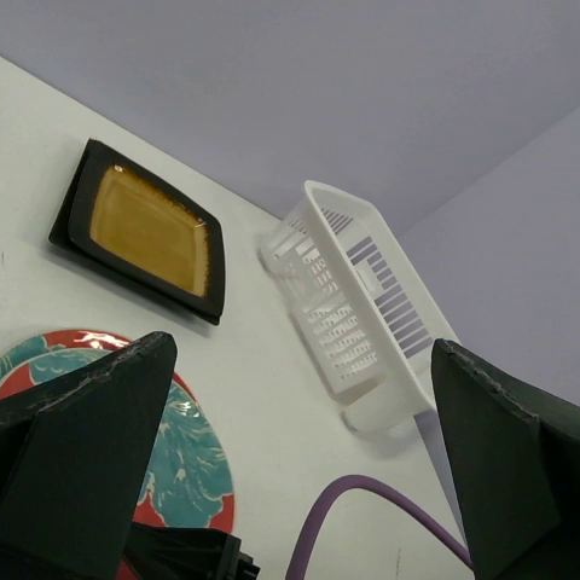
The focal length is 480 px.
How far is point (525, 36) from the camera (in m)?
0.77
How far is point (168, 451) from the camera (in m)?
0.42
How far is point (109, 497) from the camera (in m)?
0.10
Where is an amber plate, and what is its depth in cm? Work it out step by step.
Pixel: (123, 218)
Opposite edges: (69, 188), (224, 267)
Size in pixels = √((224 − 69)² + (267 − 188)²) = 174 px
Actual size ≈ 20.3 cm
Distance from the camera = focal length × actual size / size in pixels = 480 × 20.3 / 174 = 56.0 cm
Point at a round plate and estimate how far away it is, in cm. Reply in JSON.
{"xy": [186, 492], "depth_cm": 40.4}
